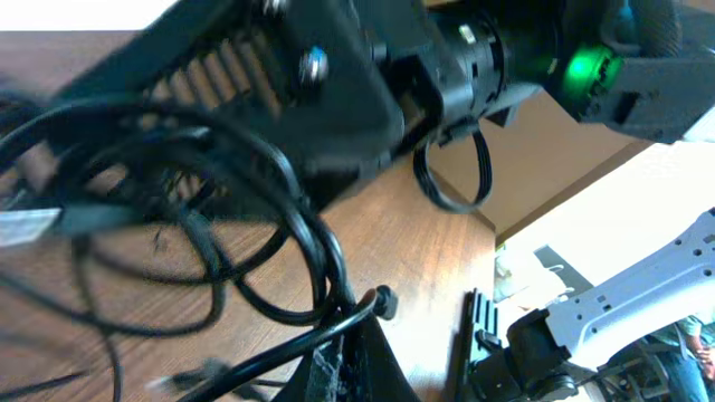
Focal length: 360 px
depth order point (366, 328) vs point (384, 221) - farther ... point (384, 221)
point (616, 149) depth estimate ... 770 millimetres
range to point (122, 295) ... 327 millimetres
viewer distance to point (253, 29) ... 100 millimetres
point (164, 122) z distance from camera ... 86 millimetres
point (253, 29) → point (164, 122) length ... 36 millimetres
